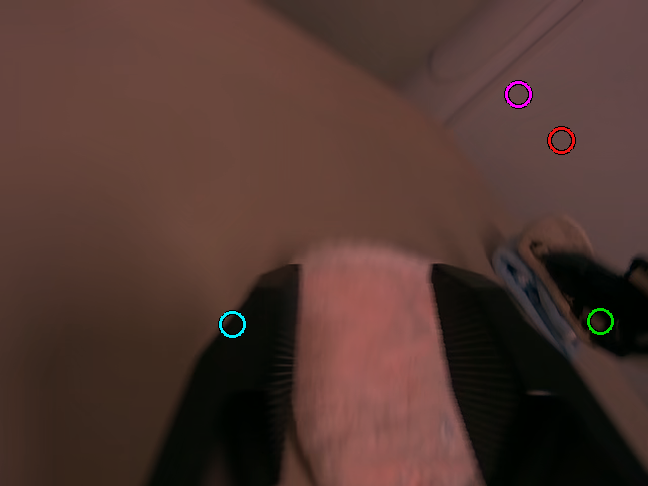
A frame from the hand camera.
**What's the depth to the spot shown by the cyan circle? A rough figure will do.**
Looks like 3 inches.

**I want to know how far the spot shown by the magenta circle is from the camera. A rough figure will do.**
It's roughly 34 inches from the lens.

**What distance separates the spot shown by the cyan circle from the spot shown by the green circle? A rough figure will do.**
~11 inches

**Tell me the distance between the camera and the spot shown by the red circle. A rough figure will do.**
It's about 33 inches away.

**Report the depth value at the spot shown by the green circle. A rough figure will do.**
That's 10 inches.

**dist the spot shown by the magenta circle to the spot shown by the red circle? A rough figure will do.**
About 5 inches apart.

